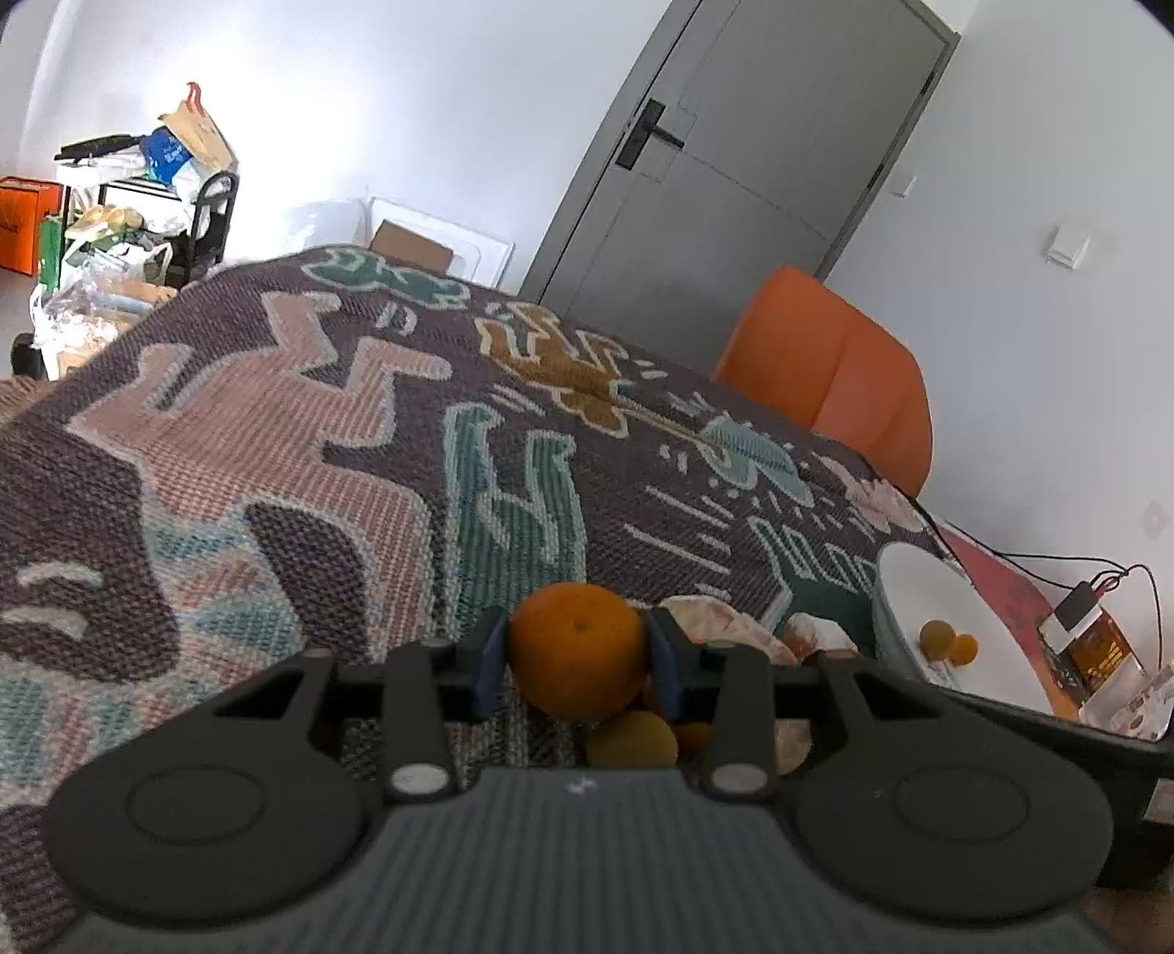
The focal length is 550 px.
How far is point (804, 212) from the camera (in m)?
1.501
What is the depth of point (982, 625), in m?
0.326
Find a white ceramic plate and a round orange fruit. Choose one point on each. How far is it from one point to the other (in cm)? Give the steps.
White ceramic plate: pixel (919, 588), depth ~ 32.9 cm
Round orange fruit: pixel (577, 641), depth ~ 12.8 cm
Difference in the image plane ~ 24.3 cm
Depth difference = 32.9 - 12.8 = 20.1 cm
Straight-line distance = sqrt(difference in the image plane**2 + depth difference**2) = sqrt(24.3**2 + 20.1**2) = 31.5 cm
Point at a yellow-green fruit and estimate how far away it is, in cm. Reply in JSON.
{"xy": [633, 740], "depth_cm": 14.8}
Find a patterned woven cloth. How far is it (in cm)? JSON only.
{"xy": [348, 452], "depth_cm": 21.4}
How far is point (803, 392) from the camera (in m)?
0.812
